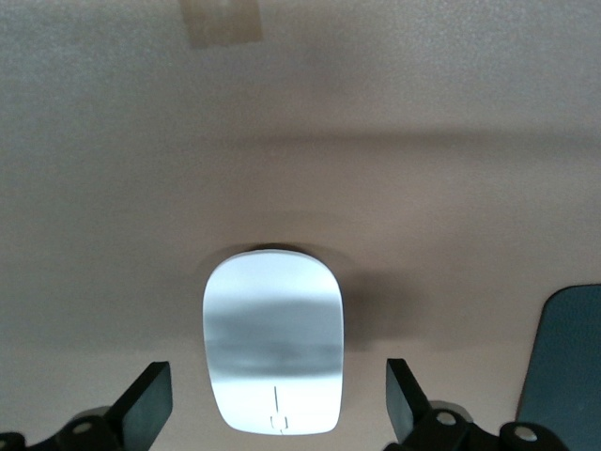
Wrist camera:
[request] Q: in the gripper frame, how should the end effector translate to align with the white oval mouse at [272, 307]?
[reply] Needs 0.2 centimeters left and 3.1 centimeters up to point at the white oval mouse.
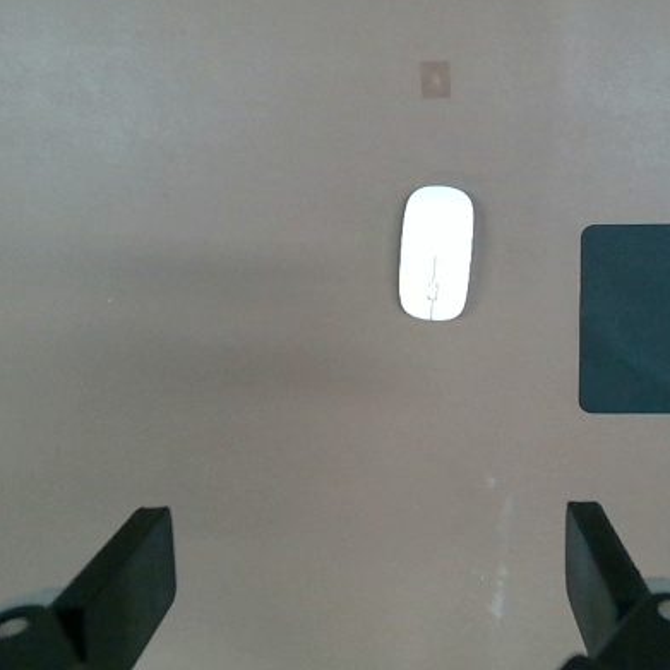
[request] Q: in the gripper frame, how should the end effector translate to align with the white oval mouse?
[reply] Needs 2.9 centimeters right and 6.3 centimeters up to point at the white oval mouse.
